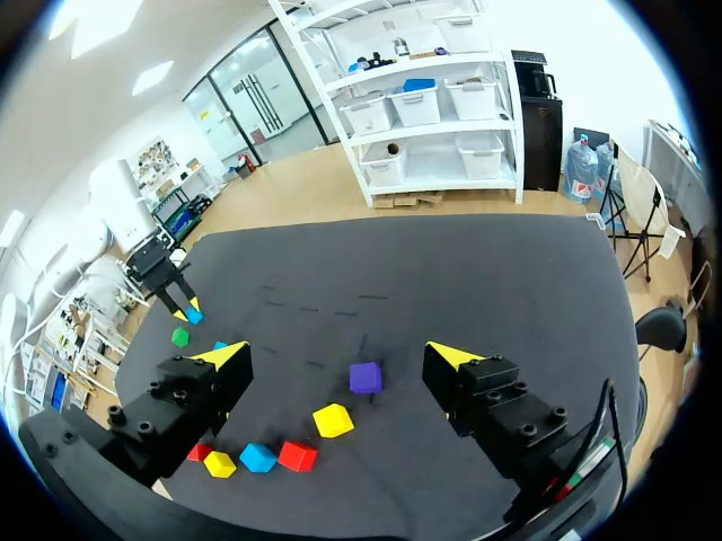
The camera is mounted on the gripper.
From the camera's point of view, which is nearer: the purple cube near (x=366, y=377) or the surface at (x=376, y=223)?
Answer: The purple cube near (x=366, y=377)
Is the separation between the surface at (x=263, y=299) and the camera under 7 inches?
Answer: No
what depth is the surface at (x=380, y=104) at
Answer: 46.1 inches
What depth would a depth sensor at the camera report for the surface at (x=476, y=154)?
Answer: 46.8 inches
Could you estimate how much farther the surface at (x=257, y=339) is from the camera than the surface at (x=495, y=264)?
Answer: 3.1 inches
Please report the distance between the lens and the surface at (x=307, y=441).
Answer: 8.9 inches
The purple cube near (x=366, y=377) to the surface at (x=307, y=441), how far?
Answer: 4.6 inches
